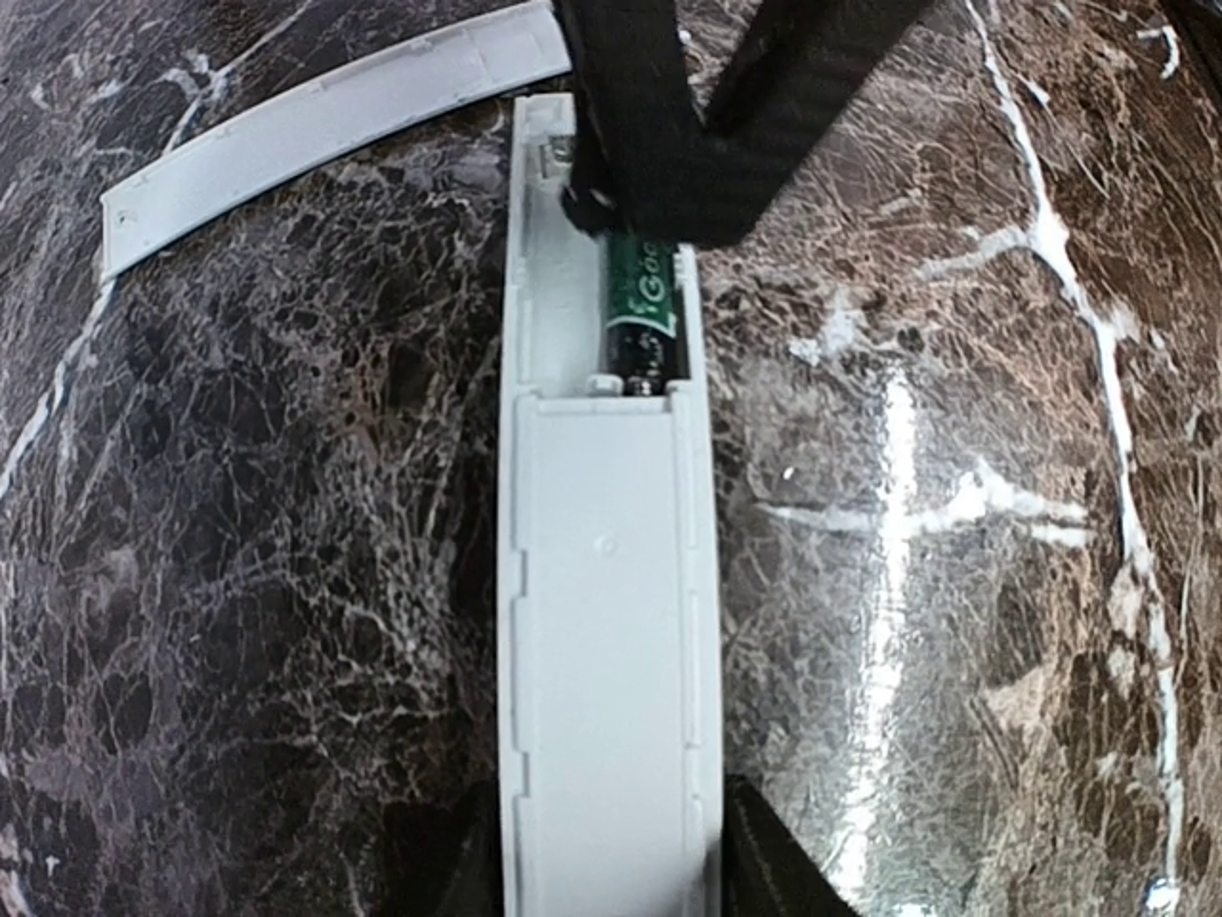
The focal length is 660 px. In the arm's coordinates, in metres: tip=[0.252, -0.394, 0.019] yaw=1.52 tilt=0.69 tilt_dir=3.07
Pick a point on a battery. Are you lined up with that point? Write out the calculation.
Battery: at (642, 300)
Where the gripper would land if lowered vertically: (610, 808)
Offset right in the image ≈ 0.005 m
Offset up in the image ≈ 0.075 m
Image right, in the arm's axes = (cos(yaw), sin(yaw)) = (cos(1.52), sin(1.52)) = (0.051, 0.999)
Image up, in the arm's axes = (-sin(yaw), cos(yaw)) = (-0.999, 0.051)
Move = offset right * image right + offset up * image up = 0.005 * (0.051, 0.999) + 0.075 * (-0.999, 0.051) = (-0.075, 0.009) m
Goal = tip + move = (0.252, -0.394) + (-0.075, 0.009) = (0.177, -0.385) m
Distance to move = sqrt((-0.075)^2 + 0.009^2) = 0.076 m
Lined up (within 0.02 m)? 0.076 >= 0.02, so no
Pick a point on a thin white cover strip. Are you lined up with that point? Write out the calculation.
Thin white cover strip: at (499, 52)
Where the gripper would land if lowered vertically: (610, 808)
Offset right in the image ≈ -0.023 m
Offset up in the image ≈ 0.155 m
Image right, in the arm's axes = (cos(yaw), sin(yaw)) = (cos(1.52), sin(1.52)) = (0.051, 0.999)
Image up, in the arm's axes = (-sin(yaw), cos(yaw)) = (-0.999, 0.051)
Move = offset right * image right + offset up * image up = -0.023 * (0.051, 0.999) + 0.155 * (-0.999, 0.051) = (-0.156, -0.015) m
Goal = tip + move = (0.252, -0.394) + (-0.156, -0.015) = (0.096, -0.409) m
Distance to move = sqrt((-0.156)^2 + (-0.015)^2) = 0.157 m
Lined up (within 0.02 m)? 0.157 >= 0.02, so no
